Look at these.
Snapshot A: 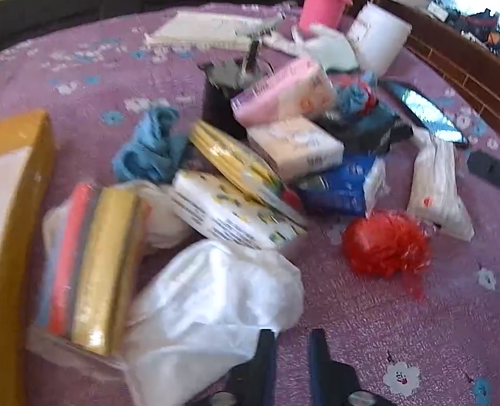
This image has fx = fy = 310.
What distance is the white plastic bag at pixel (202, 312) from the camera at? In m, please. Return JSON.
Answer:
{"value_m": 0.133}
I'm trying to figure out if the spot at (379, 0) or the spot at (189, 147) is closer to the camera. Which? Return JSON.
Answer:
{"value": "spot at (189, 147)"}
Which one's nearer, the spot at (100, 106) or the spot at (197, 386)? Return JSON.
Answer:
{"value": "spot at (197, 386)"}
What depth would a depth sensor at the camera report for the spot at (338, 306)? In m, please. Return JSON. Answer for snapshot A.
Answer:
{"value_m": 0.178}
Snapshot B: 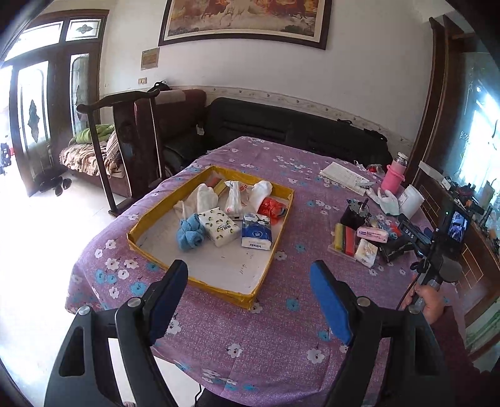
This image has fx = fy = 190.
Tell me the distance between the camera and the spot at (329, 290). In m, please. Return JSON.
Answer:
{"value_m": 0.084}
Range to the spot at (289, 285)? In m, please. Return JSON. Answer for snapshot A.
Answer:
{"value_m": 0.139}
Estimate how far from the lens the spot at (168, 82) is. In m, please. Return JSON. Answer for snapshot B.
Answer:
{"value_m": 1.808}
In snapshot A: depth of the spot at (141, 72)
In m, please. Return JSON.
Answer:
{"value_m": 0.365}
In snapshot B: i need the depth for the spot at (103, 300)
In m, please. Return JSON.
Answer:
{"value_m": 0.212}
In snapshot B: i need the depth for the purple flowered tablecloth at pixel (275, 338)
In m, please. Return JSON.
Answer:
{"value_m": 0.214}
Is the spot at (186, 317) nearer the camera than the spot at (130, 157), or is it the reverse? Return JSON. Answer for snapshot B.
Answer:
{"value": "spot at (186, 317)"}
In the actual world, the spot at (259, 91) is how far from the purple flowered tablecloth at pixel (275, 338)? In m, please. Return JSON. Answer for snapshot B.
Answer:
{"value_m": 2.000}
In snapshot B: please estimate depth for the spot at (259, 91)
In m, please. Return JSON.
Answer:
{"value_m": 1.670}
